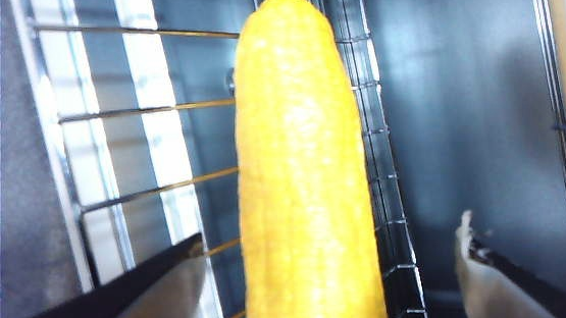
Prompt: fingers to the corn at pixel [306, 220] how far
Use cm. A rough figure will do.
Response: 2 centimetres

